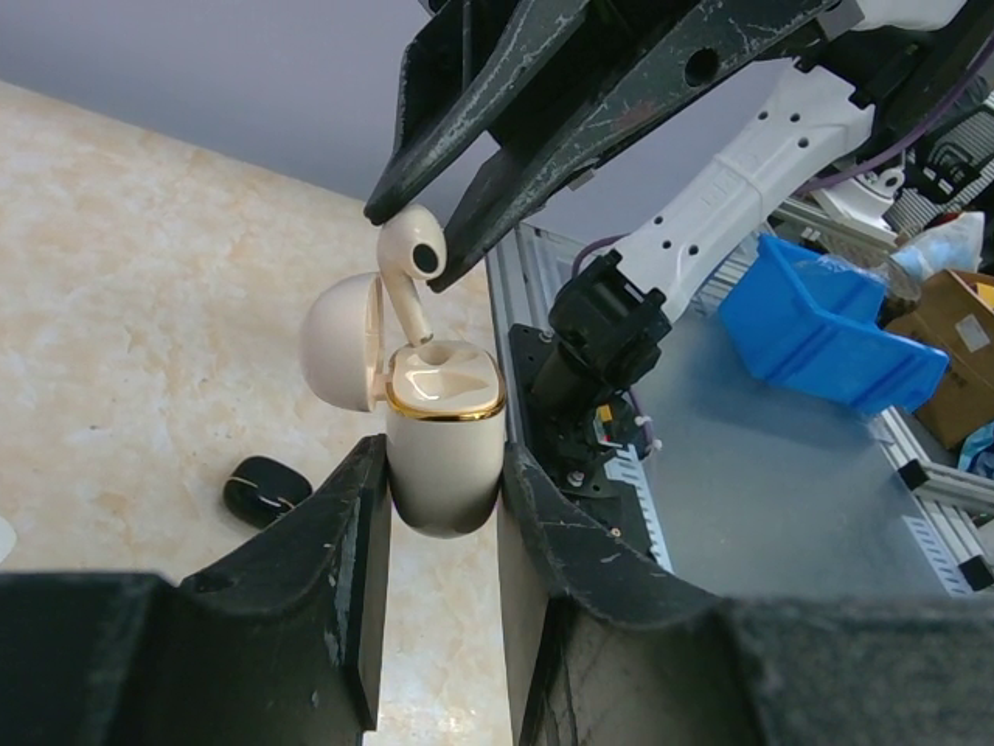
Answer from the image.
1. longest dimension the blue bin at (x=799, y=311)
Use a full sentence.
Along its longest axis, the blue bin at (x=799, y=311) measures 26.0 cm.
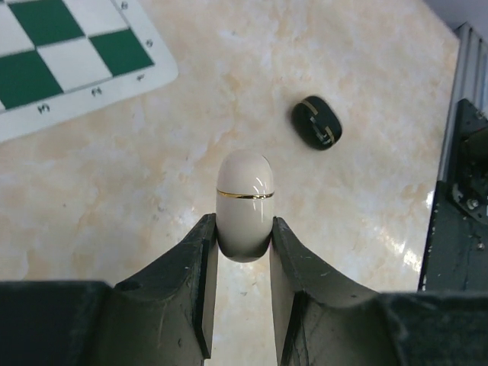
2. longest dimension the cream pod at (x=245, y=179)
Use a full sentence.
Along its longest axis, the cream pod at (x=245, y=179) measures 4.2 cm.
